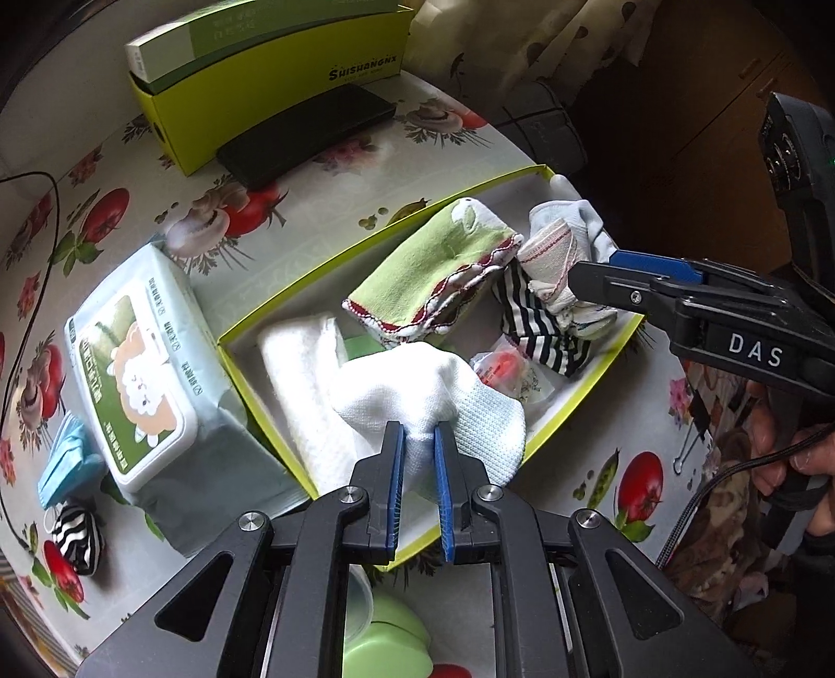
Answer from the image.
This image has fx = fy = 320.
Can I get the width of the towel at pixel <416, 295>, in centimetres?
5.1

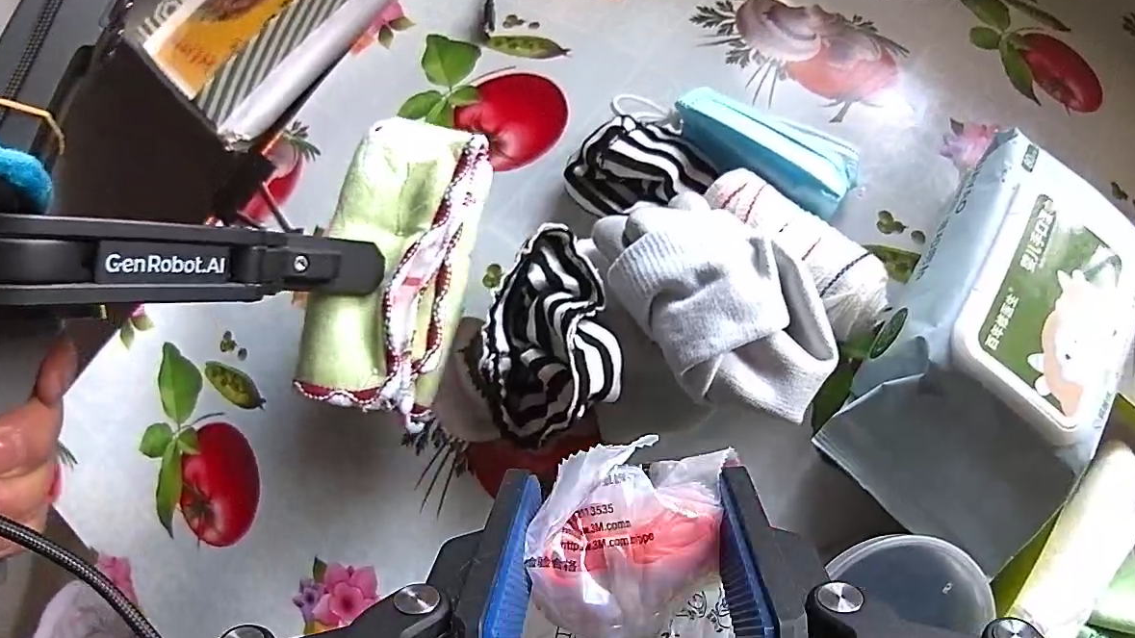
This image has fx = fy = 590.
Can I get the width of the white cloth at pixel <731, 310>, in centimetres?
5.1

